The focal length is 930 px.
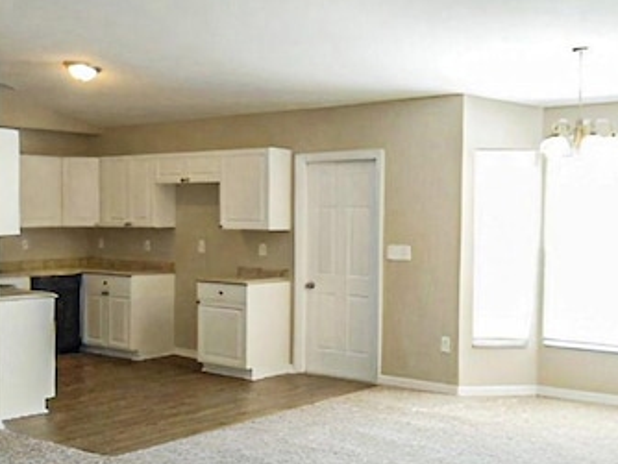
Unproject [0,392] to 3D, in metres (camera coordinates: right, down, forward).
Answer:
(-2.13, 1.11, 6.25)

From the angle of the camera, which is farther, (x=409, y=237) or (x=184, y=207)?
(x=184, y=207)

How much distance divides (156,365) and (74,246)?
2.09 meters

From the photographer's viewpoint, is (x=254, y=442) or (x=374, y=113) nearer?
(x=254, y=442)

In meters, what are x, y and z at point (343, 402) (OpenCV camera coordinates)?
(0.27, 1.33, 7.26)

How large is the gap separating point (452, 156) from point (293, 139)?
1.63m

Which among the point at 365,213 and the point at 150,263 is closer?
the point at 365,213

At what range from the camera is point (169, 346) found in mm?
9485

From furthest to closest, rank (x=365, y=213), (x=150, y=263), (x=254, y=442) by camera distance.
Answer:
(x=150, y=263) → (x=365, y=213) → (x=254, y=442)

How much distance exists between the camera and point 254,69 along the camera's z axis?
7369 mm

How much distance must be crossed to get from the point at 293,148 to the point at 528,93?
7.15 ft

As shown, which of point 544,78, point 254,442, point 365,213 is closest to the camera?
point 254,442

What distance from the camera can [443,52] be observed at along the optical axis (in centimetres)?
656

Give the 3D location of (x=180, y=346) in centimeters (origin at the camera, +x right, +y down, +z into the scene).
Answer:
(-133, 118, 951)

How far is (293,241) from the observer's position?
8.68m

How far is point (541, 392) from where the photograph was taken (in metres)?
7.86

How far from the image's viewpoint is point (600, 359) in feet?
25.0

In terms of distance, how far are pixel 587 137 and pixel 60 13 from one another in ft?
12.2

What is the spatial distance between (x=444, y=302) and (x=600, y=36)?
261 centimetres

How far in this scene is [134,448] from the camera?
563 cm

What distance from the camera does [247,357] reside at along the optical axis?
816 cm

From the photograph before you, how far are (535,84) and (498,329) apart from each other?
2036 mm

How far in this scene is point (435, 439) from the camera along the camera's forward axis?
6.12 m
